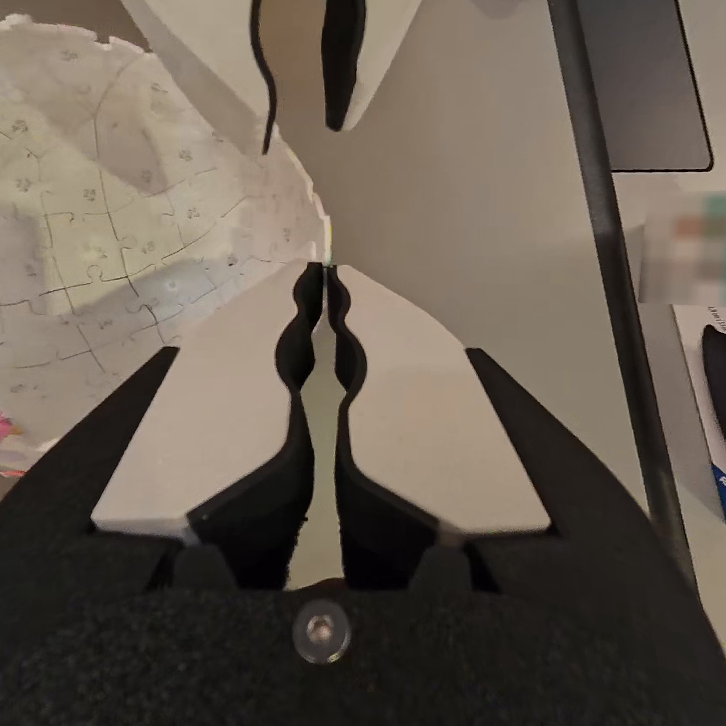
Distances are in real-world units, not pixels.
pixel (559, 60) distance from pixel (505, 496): 13 inches
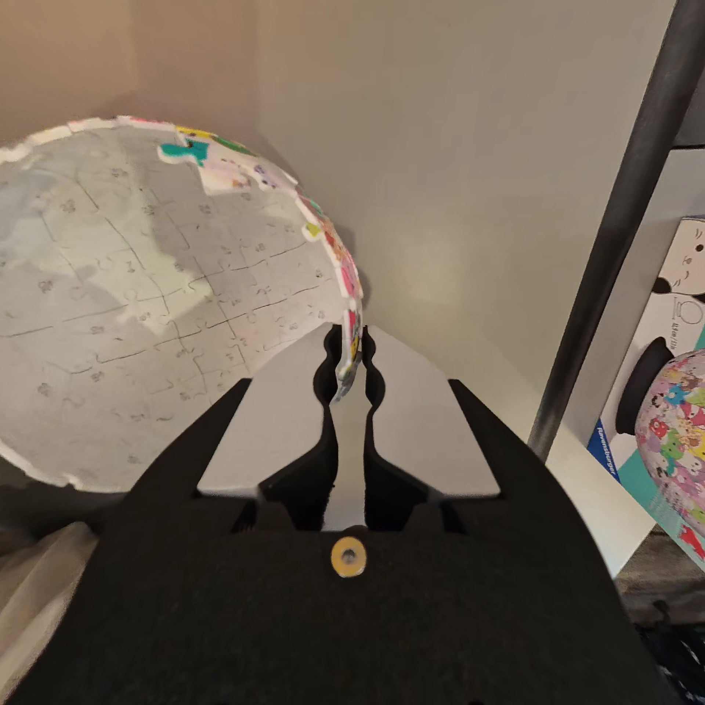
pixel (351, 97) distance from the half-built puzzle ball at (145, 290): 5 inches
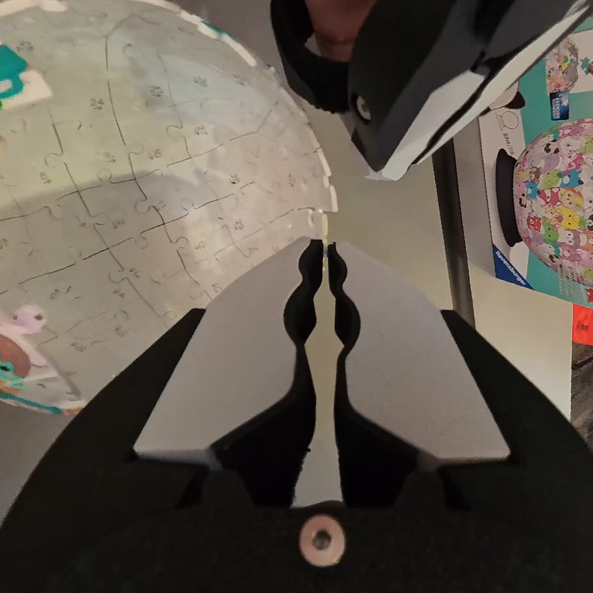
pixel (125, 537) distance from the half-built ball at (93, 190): 3 inches
